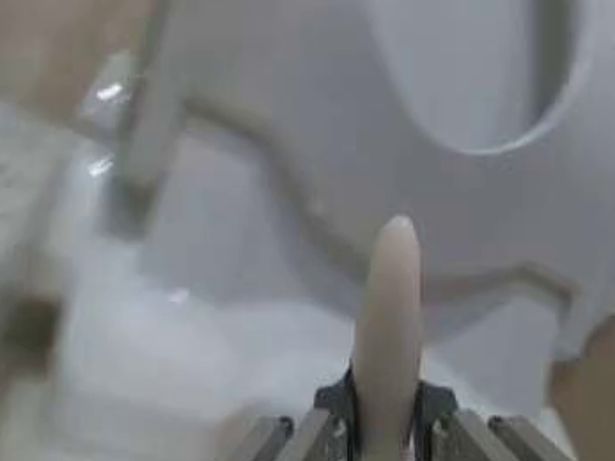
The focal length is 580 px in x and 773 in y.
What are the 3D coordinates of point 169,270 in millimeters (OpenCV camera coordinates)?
(-83, 18, 360)

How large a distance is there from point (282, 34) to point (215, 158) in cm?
7.1

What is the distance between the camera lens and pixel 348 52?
0.371 meters

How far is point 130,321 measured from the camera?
31.9 cm

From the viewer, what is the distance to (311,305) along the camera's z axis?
412 millimetres

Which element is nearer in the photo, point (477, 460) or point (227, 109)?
point (477, 460)

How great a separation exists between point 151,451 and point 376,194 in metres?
0.186

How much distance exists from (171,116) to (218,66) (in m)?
0.036

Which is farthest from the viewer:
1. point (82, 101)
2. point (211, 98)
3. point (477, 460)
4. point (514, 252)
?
point (82, 101)

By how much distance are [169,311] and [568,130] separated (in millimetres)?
310

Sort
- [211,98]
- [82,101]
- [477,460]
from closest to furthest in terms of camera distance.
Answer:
1. [477,460]
2. [211,98]
3. [82,101]

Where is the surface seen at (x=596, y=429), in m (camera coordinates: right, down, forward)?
(0.398, 0.207, 0.768)

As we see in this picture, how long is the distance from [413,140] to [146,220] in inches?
6.99

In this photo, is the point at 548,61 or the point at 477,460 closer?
the point at 477,460

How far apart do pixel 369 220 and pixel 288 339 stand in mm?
82

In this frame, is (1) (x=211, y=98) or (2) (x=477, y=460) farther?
(1) (x=211, y=98)

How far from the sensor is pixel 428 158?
39.9 centimetres

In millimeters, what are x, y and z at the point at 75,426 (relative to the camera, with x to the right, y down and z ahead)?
(-111, 71, 289)

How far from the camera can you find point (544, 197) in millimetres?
438

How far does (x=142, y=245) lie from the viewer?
0.353 meters

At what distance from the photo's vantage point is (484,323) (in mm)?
449

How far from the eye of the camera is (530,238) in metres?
0.441

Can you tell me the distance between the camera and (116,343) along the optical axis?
30.6cm
